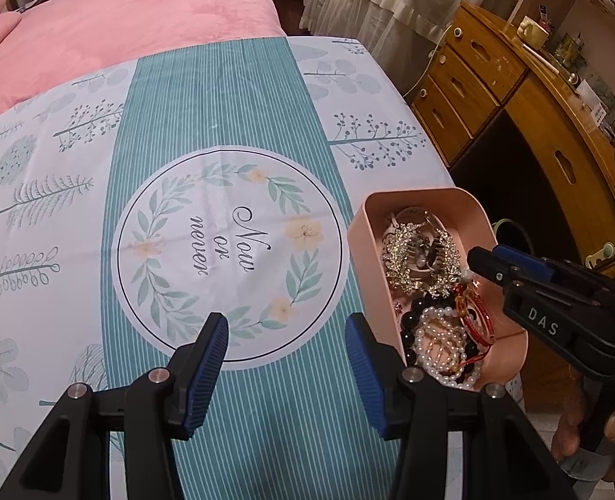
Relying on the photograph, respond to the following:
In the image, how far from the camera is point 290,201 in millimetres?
256

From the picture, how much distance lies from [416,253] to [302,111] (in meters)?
0.20

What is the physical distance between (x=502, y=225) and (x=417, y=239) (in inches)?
34.83

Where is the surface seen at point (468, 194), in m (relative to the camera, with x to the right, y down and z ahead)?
(0.151, -0.050, 0.238)

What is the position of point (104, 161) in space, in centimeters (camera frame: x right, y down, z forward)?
(-21.2, -9.2, 24.1)

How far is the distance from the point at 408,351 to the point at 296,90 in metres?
0.31

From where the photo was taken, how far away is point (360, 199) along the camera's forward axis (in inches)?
10.60

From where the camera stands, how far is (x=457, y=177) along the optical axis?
94.5cm

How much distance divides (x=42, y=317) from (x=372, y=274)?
288 mm

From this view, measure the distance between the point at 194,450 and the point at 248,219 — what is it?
0.639 feet

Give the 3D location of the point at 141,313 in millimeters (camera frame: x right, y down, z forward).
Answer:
(-129, 52, 198)

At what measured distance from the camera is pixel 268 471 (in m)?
0.17

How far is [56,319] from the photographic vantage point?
178 millimetres

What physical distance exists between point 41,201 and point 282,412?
0.32 metres

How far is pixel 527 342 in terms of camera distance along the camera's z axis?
0.619 ft

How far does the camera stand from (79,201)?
0.724 ft

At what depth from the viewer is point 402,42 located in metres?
0.83

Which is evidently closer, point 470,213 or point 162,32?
point 470,213

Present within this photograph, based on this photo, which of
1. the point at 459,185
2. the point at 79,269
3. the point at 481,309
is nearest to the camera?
the point at 79,269

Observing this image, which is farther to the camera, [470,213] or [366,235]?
[470,213]

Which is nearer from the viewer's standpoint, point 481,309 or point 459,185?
point 481,309

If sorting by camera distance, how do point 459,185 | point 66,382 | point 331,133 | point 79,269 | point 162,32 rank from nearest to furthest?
1. point 66,382
2. point 79,269
3. point 331,133
4. point 162,32
5. point 459,185

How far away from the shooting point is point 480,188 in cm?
100.9
